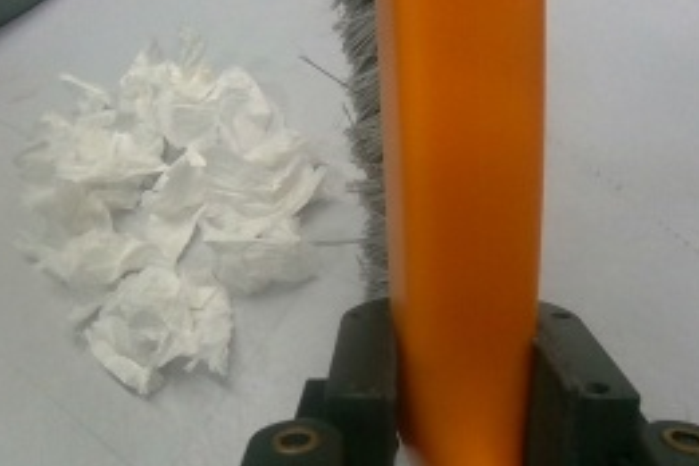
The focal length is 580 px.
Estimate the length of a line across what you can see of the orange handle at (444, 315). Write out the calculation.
Actual size: about 2.2 cm
Opposite edges: (395, 317), (534, 314)
Size in the image = sqrt((534 - 395)^2 + (317 - 314)^2) = 139 px
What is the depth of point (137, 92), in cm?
27.2
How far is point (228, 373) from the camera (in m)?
0.199
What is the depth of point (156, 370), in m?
0.208
